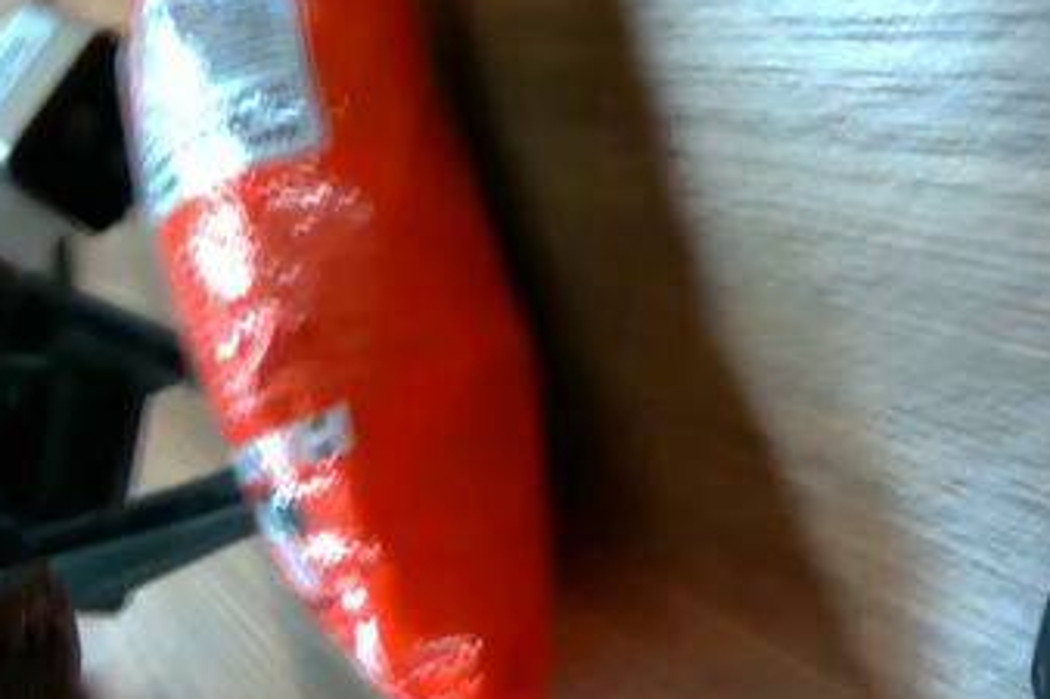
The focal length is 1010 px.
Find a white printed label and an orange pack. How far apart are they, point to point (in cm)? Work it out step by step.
White printed label: pixel (228, 94), depth ≈ 12.7 cm
Orange pack: pixel (309, 197), depth ≈ 12.6 cm
Gap across the image ≈ 1.7 cm
Depth gap = 12.7 − 12.6 = 0.1 cm
Straight-line distance = √(gap across the image² + depth gap²) = √(1.7² + 0.1²) = 1.7 cm
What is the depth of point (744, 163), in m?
0.120
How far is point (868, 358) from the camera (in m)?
0.110
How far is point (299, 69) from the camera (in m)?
0.127
